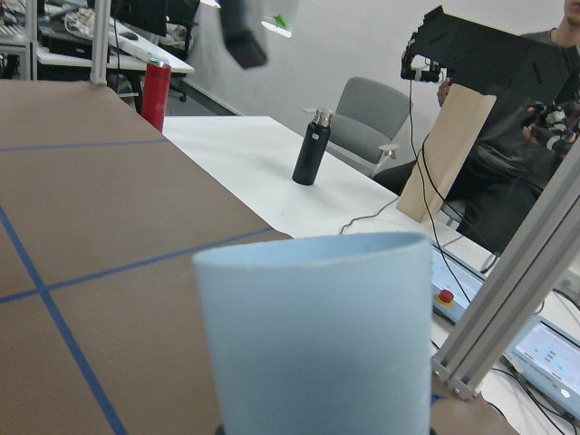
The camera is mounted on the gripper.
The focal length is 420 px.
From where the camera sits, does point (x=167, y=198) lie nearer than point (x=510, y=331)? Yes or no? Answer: no
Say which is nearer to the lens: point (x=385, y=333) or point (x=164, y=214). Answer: point (x=385, y=333)
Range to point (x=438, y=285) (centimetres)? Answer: 92.8 centimetres
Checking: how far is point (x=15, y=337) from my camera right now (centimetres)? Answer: 46.3 centimetres
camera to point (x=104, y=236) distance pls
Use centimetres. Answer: 64.9 centimetres
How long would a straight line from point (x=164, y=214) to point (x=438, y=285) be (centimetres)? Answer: 60.1 centimetres
